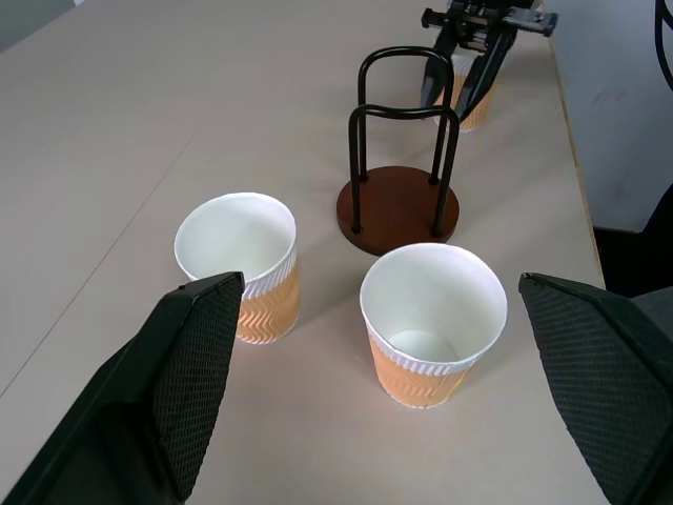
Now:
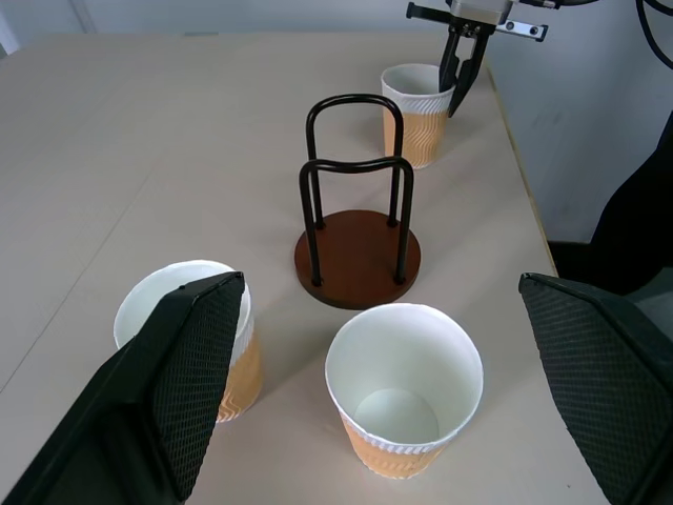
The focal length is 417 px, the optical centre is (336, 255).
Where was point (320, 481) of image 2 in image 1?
[345, 402]
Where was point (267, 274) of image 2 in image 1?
[310, 219]
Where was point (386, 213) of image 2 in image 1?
[428, 171]
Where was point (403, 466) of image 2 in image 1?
[423, 391]
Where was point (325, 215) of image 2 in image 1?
[369, 168]
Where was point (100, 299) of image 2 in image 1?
[157, 230]
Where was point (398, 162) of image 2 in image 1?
[445, 111]
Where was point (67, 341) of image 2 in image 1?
[128, 264]
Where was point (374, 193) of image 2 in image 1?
[419, 152]
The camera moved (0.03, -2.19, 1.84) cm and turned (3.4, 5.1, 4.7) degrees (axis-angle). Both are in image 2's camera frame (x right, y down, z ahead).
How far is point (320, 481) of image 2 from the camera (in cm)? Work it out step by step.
Same point in image 1: (345, 402)
Lens distortion: small
Without the rotation = (345, 402) rotated by (-3.4, -5.1, -4.7) degrees = (321, 431)
Parallax in y = 431 − 481 = -50 px
Pixels from centre = 431 − 255 = 176 px
Depth = (focal length × move down − pixels from centre × move ahead) / parallax = (417 × (-2.19) − 176 × 1.84) / (-50) = (-913.23 − 323.84) / (-50) = -1237.07 / (-50) = 24.7 cm
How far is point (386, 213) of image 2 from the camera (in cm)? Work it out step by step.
Same point in image 1: (428, 171)
Lens distortion: small
Without the rotation = (428, 171) rotated by (-3.4, -5.1, -4.7) degrees = (383, 192)
Parallax in y = 192 − 213 = -21 px
Pixels from centre = 192 − 255 = -63 px
Depth = (focal length × move down − pixels from centre × move ahead) / parallax = (417 × (-2.19) − (-63) × 1.84) / (-21) = (-913.23 − (-115.92)) / (-21) = -797.31 / (-21) = 38.0 cm
